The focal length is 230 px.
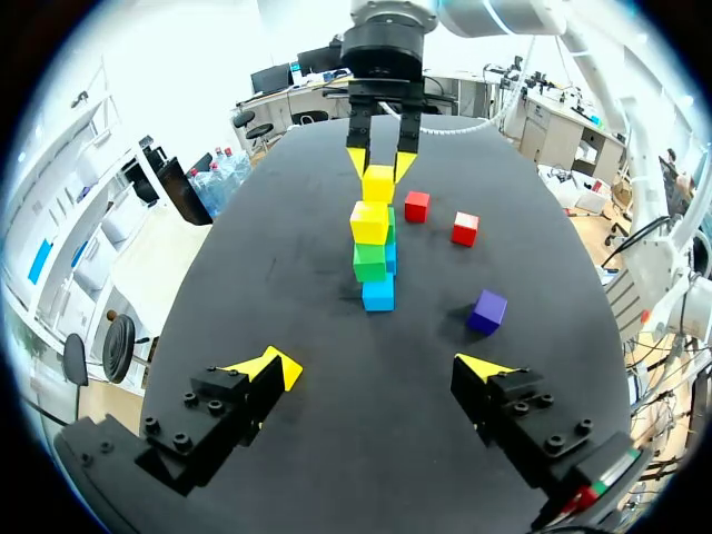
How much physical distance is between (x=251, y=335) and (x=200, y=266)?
0.191 metres

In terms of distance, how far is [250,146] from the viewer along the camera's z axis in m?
2.285

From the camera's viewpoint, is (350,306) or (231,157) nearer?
(350,306)

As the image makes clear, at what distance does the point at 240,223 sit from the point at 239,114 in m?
2.651

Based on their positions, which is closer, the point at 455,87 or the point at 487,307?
the point at 487,307

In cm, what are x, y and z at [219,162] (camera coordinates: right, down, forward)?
(-121.2, -90.0, 149.8)

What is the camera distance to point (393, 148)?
47.9 cm

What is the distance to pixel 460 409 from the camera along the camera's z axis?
6.98 inches

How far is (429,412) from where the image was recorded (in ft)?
0.594

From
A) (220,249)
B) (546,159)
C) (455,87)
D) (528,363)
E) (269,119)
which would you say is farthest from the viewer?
(269,119)

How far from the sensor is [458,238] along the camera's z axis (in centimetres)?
28.6

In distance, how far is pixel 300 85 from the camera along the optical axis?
75.85 inches

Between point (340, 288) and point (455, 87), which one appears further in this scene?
point (455, 87)

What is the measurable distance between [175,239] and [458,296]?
47.64 inches

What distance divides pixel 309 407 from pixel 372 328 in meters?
0.104

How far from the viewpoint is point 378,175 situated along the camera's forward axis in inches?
8.84

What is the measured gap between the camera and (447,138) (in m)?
0.499

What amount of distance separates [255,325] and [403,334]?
17.2 centimetres

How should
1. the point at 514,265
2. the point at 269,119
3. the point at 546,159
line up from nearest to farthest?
the point at 514,265, the point at 546,159, the point at 269,119

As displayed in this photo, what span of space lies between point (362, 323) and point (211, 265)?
27.1 cm

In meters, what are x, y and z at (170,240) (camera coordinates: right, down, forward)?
(-0.948, -0.151, 0.831)

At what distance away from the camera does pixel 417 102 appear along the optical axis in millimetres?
180

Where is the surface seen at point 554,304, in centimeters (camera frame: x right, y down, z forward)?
(23.4, 4.0, 22.1)
